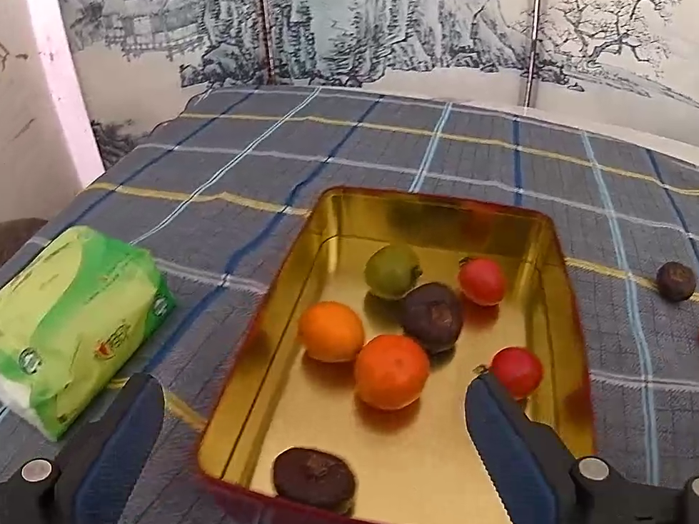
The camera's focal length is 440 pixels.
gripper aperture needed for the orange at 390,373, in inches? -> 1.6
